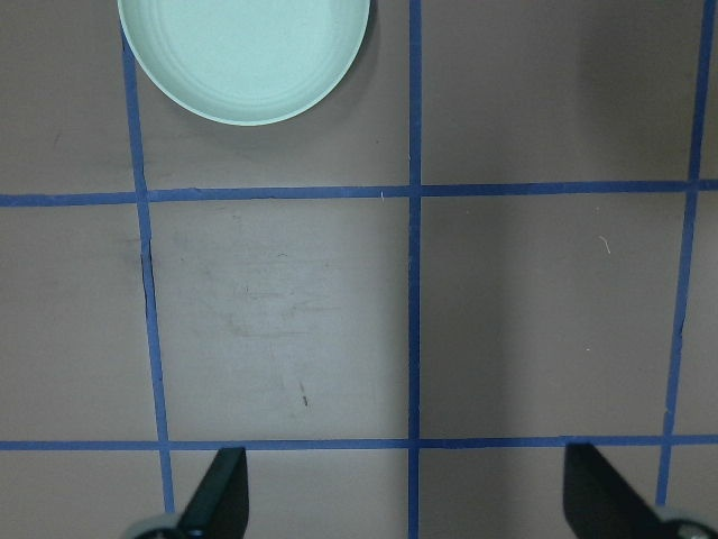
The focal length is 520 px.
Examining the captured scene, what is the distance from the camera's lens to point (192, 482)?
507 mm

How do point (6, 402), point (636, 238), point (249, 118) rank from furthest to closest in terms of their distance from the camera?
point (6, 402)
point (636, 238)
point (249, 118)

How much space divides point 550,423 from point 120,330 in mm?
412

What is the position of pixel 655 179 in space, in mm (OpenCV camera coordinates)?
(253, -78, 449)

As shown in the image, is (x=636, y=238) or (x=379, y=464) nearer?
(x=636, y=238)

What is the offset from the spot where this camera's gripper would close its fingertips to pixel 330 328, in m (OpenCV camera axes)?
(-0.043, -0.003, 0.317)

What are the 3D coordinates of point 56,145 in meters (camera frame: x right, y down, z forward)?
(-0.268, -0.108, 0.452)

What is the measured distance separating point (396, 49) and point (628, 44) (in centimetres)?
19.3

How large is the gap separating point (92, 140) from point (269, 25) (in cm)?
18.3

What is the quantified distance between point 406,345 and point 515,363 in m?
0.102

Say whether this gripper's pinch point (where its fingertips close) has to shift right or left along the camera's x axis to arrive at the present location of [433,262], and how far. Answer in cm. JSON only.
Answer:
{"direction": "right", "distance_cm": 5.1}

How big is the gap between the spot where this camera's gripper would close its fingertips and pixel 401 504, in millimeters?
389

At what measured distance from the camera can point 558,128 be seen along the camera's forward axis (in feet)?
1.453

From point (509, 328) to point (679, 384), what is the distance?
0.555ft

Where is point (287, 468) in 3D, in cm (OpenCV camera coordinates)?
(-7.4, 19.4, 50.3)

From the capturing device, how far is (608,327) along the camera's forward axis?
474 mm

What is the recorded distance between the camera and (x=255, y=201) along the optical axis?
0.458 metres

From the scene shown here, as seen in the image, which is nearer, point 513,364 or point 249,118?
point 249,118

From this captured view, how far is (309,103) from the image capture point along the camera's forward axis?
41.8 centimetres

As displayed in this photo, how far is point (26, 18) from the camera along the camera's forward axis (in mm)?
433

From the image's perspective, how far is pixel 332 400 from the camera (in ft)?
1.608

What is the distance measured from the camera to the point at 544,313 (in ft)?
1.549

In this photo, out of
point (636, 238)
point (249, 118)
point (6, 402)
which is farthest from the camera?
point (6, 402)

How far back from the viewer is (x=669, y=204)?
45.3cm

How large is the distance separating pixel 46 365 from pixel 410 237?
36.1 cm

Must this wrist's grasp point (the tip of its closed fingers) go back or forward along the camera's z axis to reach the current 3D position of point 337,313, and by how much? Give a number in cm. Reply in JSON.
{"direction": "forward", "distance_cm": 31.5}

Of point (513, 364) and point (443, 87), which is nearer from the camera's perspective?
point (443, 87)
